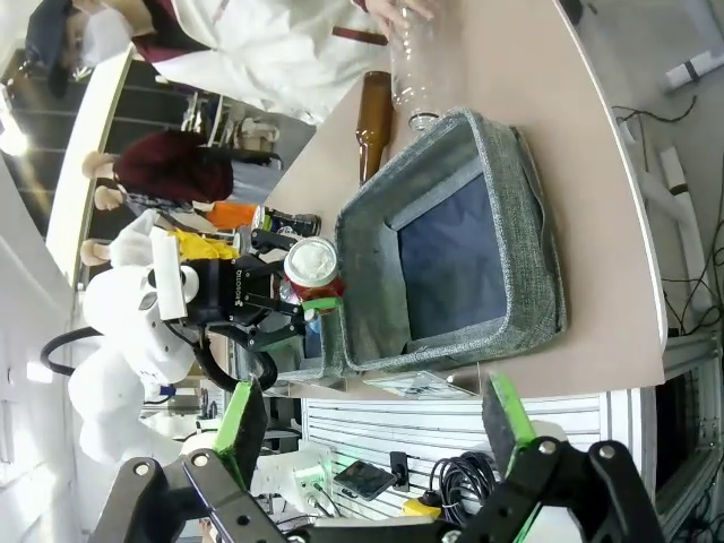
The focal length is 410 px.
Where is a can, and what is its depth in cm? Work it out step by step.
Pixel: (310, 263)
Edge pixels: (305, 239), (318, 299)
Size in pixels = √((318 − 305)² + (299 − 239)²) = 61 px
True size ≈ 5.7 cm
Depth = focal length × true size ÷ size in pixels = 410 × 5.7 ÷ 61 = 38.3 cm
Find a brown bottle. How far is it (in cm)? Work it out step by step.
Pixel: (376, 104)
Edge pixels: (356, 126), (390, 128)
Size in pixels = √((390 − 356)² + (128 − 126)²) = 34 px
True size ≈ 5.3 cm
Depth = focal length × true size ÷ size in pixels = 410 × 5.3 ÷ 34 = 63.9 cm
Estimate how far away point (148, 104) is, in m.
4.701
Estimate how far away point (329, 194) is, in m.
0.819
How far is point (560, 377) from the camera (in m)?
0.342
